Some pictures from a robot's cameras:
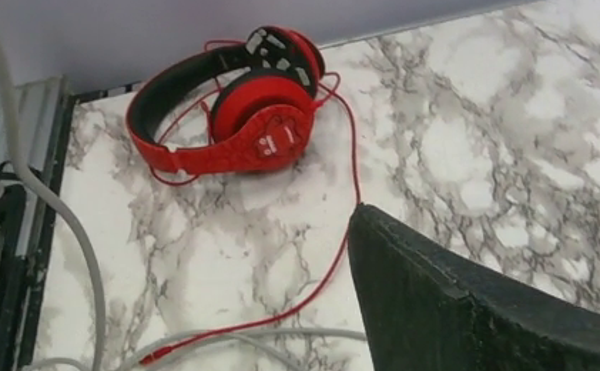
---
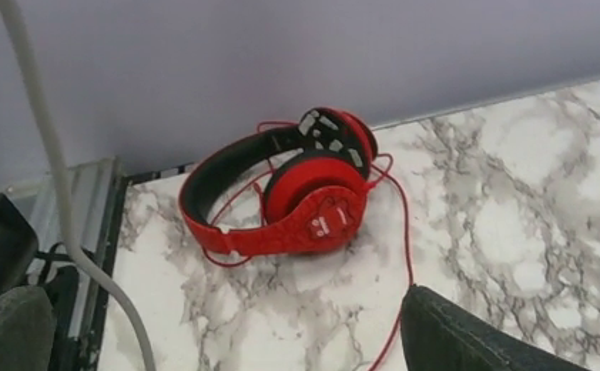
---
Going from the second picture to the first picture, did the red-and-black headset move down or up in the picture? up
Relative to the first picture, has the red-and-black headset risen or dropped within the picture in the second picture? dropped
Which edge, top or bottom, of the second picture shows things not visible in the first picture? top
